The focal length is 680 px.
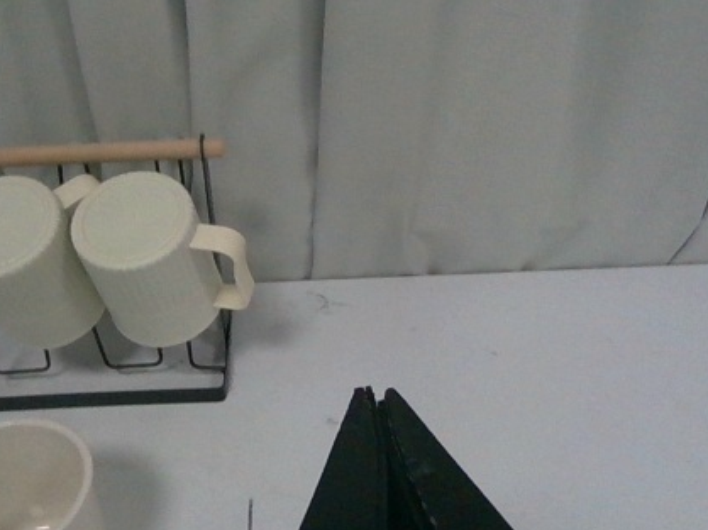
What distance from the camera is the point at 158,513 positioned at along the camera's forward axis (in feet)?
1.336

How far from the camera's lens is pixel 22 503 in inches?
14.78

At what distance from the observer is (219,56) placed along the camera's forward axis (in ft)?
1.516

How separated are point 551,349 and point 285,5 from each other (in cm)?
33.4

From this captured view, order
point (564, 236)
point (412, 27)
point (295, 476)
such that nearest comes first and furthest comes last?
point (295, 476) → point (412, 27) → point (564, 236)

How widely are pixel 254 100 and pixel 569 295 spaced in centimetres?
32.9

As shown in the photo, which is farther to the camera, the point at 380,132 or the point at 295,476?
the point at 380,132

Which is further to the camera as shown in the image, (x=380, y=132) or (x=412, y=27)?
(x=380, y=132)

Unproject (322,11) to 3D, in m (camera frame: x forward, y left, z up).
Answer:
(0.466, 0.022, 0.177)

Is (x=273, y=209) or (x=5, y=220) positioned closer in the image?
(x=5, y=220)

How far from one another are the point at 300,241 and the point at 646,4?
1.038 ft

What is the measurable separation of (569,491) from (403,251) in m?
0.249

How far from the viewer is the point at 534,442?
47.5cm

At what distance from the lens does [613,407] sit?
1.664 ft

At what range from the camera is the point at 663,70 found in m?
0.517

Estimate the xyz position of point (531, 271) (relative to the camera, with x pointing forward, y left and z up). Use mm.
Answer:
(650, -165, -6)

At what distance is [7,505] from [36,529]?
0.027 meters

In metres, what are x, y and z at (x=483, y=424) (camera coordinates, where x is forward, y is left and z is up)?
(0.486, -0.090, -0.112)

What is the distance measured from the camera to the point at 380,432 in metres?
0.088

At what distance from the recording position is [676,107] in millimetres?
537

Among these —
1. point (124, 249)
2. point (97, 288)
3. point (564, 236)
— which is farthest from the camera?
point (564, 236)

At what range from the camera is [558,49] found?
19.85 inches

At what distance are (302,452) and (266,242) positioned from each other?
199mm
